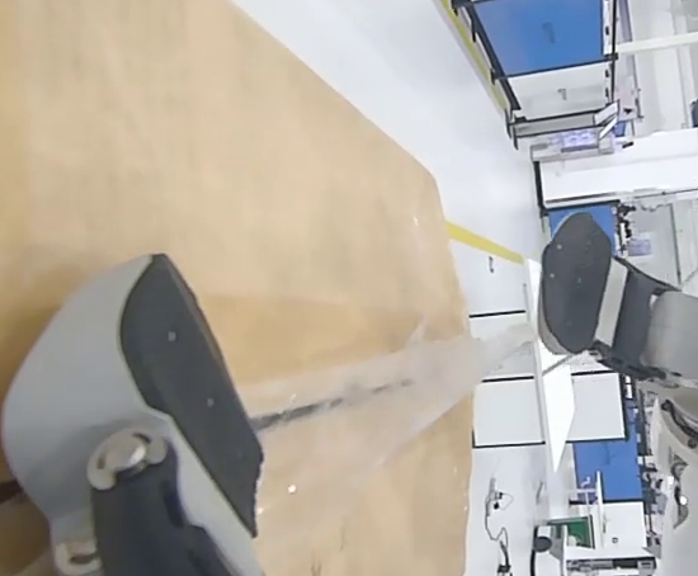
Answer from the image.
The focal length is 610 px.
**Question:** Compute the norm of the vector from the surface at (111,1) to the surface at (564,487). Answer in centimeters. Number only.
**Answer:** 499.2

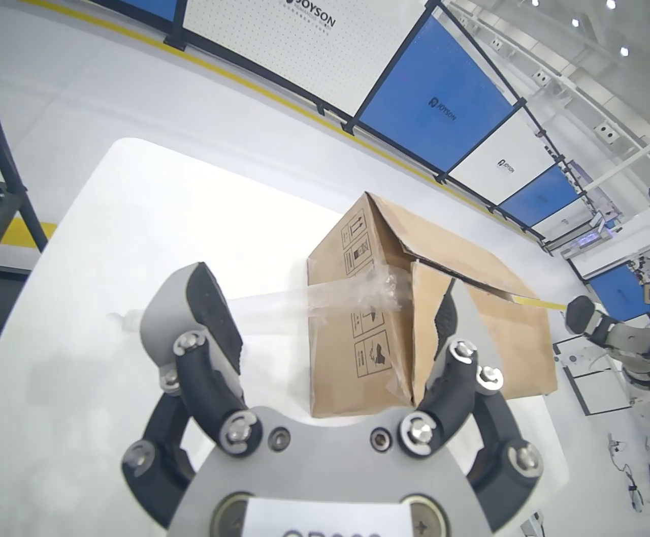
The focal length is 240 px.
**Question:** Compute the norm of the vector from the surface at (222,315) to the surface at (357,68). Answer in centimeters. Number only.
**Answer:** 242.3

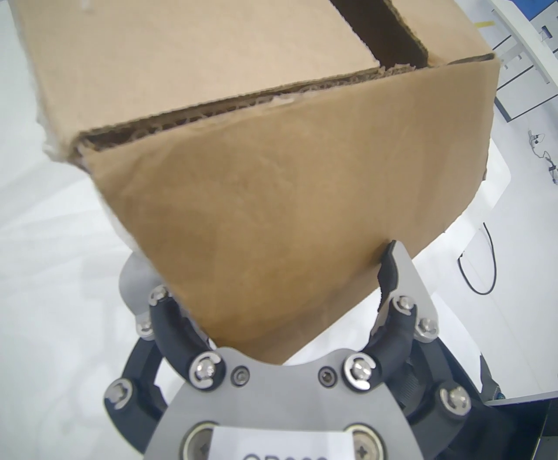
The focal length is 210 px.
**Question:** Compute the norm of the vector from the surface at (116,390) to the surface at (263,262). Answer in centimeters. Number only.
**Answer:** 6.5

